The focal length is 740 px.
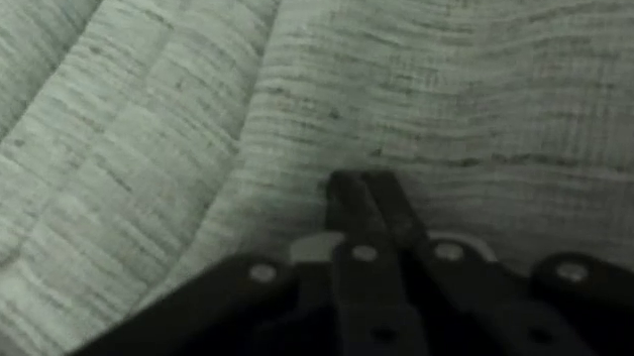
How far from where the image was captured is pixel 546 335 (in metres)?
0.104

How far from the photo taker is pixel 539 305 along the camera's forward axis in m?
0.111

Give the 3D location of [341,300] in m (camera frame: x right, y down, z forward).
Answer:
(0.003, 0.018, 0.112)

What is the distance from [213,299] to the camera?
0.114 m

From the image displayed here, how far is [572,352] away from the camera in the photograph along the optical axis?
0.101 meters

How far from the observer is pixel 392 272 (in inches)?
4.93

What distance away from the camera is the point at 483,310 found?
110mm

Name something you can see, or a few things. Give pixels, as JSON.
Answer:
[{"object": "curtain", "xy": [532, 24]}]

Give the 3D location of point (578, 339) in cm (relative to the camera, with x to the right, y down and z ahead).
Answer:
(3.4, 2.1, 10.4)

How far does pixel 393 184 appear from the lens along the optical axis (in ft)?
0.535

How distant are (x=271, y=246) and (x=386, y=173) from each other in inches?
1.53

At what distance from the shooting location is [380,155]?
0.613ft
